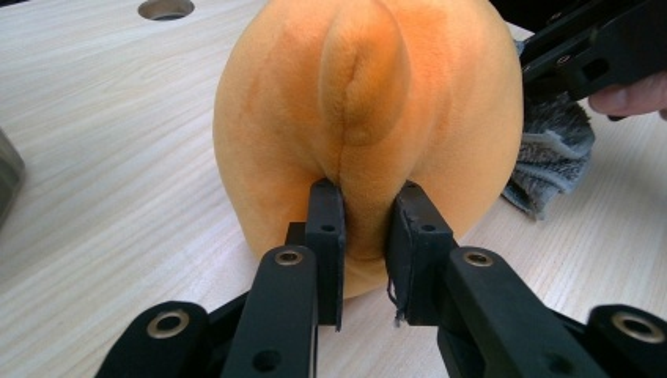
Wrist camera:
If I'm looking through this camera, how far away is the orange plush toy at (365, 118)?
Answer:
80 mm.
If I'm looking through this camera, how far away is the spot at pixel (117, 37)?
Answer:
280 mm.
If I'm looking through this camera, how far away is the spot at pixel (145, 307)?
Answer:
149 mm.
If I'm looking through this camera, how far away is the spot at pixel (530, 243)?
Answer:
186 mm.
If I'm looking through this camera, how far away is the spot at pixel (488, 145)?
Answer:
104 mm.
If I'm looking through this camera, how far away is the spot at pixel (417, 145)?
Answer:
89 mm.
